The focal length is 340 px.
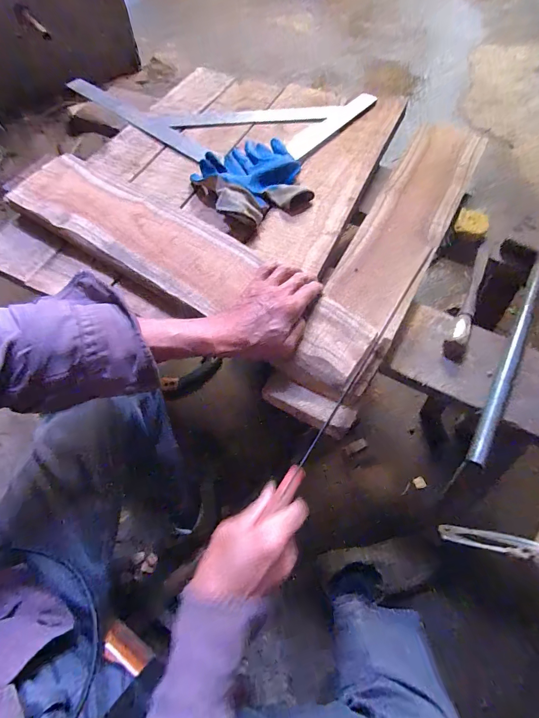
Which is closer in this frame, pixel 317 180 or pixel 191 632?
pixel 191 632

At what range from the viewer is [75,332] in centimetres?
31.8

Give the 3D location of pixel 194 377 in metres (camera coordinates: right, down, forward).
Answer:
(-0.217, 0.053, 0.988)

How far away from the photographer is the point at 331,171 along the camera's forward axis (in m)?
0.636

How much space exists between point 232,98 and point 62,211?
1.574ft

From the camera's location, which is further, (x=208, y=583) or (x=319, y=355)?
(x=319, y=355)

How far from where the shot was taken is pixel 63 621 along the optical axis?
0.374 meters

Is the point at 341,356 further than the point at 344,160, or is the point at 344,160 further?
the point at 344,160

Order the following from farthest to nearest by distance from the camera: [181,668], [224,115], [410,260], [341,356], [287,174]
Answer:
[224,115] → [287,174] → [410,260] → [341,356] → [181,668]

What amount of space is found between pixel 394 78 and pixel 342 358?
87.62 inches

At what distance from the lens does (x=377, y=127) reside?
27.78 inches

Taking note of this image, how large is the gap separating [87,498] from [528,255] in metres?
0.789

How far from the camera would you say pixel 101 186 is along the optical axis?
1.908 feet

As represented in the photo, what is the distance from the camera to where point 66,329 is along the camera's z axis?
314mm

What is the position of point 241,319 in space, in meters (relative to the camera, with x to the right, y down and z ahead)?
(-0.034, -0.048, 0.415)

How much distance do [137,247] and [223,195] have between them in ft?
0.517

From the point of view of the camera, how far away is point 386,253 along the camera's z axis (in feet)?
1.803

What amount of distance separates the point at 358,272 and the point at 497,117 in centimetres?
167.1

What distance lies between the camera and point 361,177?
634 mm

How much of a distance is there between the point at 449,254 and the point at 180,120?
0.618m

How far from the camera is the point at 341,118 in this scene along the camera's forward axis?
2.337 feet

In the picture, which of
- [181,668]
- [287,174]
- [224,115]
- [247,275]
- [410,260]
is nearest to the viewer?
[181,668]

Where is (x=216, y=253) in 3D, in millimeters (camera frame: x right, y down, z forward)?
(-79, -157, 509)
